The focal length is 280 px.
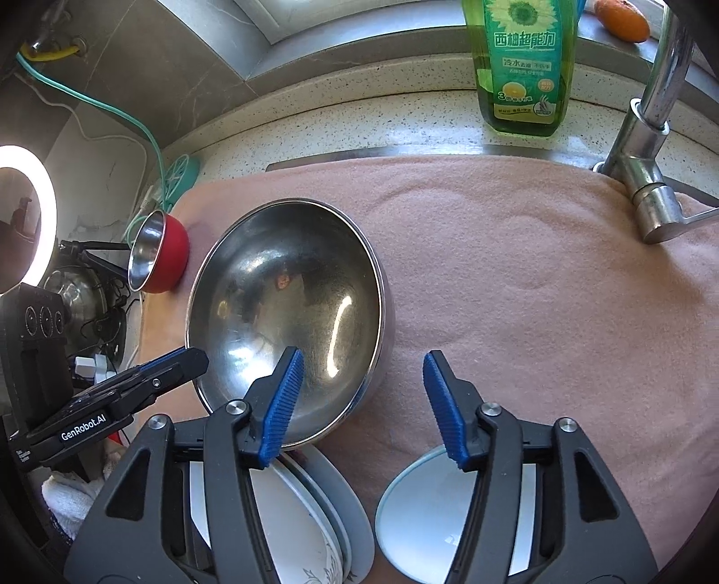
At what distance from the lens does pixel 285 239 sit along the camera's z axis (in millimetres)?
171

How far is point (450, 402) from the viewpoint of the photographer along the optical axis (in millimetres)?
81

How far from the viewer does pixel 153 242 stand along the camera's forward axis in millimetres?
298

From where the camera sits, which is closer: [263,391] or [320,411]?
[263,391]

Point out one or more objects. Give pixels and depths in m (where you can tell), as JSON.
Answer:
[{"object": "large steel bowl", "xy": [287, 309], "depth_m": 0.177}, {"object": "pale blue bowl", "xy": [417, 521]}, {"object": "green dish soap bottle", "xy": [523, 67]}, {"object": "steel faucet", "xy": [647, 148]}, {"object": "ring light", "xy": [27, 215]}, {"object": "pink towel", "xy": [516, 279], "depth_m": 0.158}]

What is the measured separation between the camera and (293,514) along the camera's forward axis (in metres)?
0.152

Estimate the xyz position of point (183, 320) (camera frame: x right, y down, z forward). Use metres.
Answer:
(-0.210, 0.043, 0.278)

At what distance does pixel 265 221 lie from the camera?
0.165 meters

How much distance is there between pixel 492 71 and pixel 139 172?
666mm

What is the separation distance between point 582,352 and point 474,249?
0.102 metres

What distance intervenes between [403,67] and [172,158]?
21.34 inches

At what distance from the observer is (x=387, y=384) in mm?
173

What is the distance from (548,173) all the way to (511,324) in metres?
0.119

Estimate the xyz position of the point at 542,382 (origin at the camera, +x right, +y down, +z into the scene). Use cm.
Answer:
(11.1, 6.1, 13.6)

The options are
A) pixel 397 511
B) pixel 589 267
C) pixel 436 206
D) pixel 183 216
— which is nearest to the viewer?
pixel 397 511

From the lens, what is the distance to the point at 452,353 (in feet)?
0.533

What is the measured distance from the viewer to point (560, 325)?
139 mm

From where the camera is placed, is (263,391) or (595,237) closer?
(263,391)
